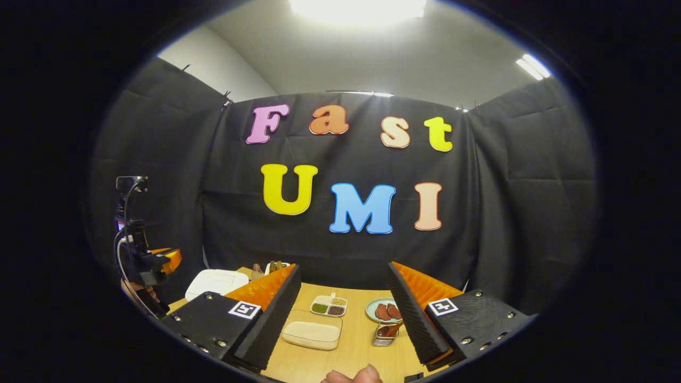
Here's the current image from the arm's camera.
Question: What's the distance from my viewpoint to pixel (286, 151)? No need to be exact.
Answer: 90 centimeters

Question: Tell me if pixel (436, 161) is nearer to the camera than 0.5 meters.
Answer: no

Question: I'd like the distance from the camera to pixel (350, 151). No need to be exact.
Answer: 91 centimeters

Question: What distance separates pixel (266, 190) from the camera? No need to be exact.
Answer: 88 centimeters

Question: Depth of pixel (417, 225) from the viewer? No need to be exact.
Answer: 87 centimeters

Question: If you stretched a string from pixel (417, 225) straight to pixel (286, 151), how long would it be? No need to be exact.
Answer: 88 centimeters

